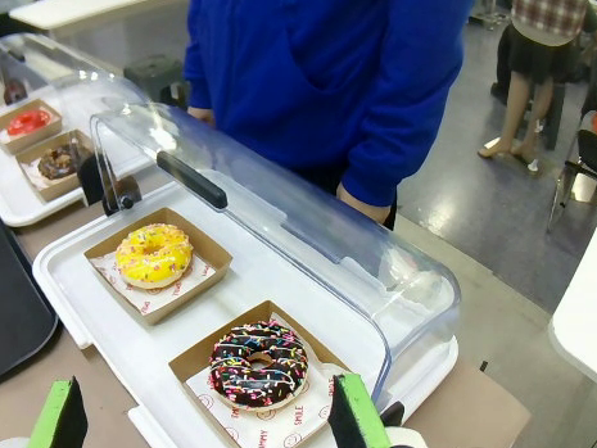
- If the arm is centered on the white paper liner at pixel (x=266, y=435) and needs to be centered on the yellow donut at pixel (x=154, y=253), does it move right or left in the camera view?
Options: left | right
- left
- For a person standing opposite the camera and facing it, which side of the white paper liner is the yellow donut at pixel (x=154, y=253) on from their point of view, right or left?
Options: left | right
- right
